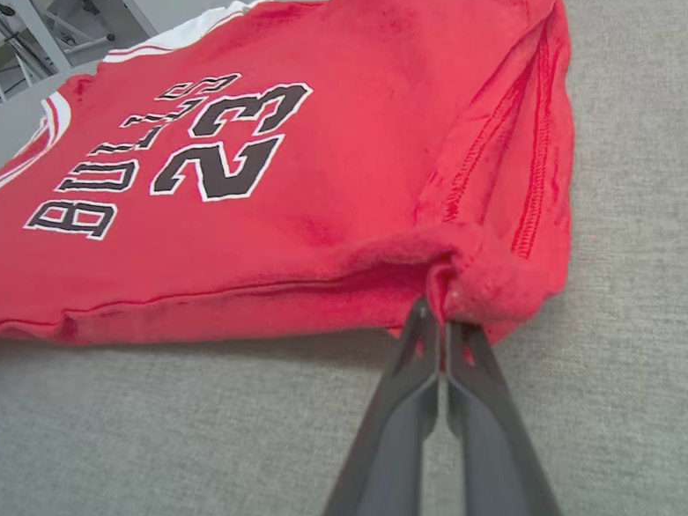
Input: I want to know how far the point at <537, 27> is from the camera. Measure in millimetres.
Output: 202 millimetres
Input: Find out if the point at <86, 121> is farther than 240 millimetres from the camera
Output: yes
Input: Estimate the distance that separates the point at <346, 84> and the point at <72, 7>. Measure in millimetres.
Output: 3768 millimetres
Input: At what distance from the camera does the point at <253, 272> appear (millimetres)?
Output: 164 millimetres
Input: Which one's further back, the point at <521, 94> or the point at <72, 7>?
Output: the point at <72, 7>
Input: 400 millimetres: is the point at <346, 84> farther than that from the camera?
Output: no
